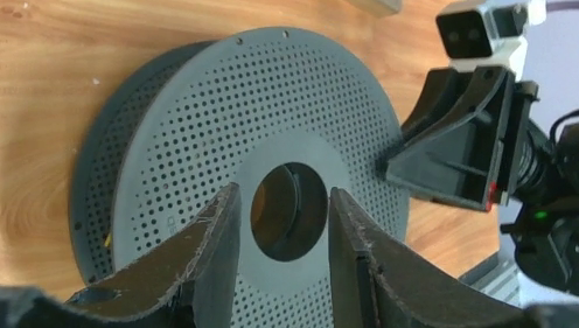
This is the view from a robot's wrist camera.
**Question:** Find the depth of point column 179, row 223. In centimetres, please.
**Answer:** Maybe 23.0 centimeters.

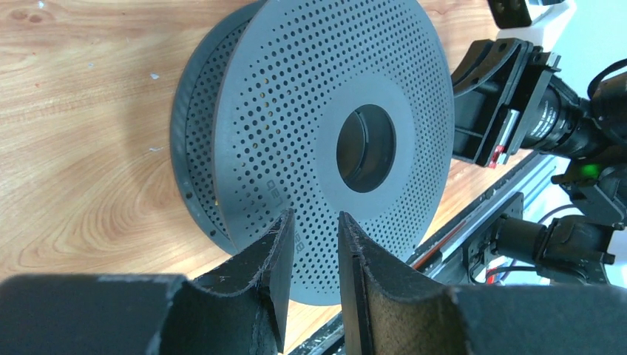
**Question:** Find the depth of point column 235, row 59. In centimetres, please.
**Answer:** Maybe 13.6 centimeters.

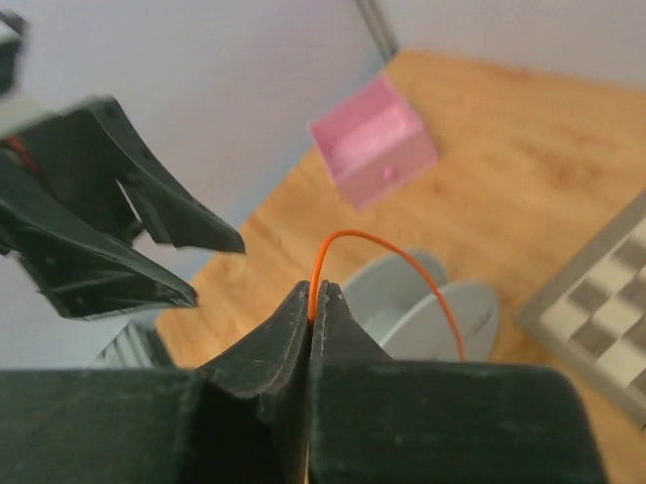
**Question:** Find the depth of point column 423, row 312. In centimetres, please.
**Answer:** Maybe 32.6 centimeters.

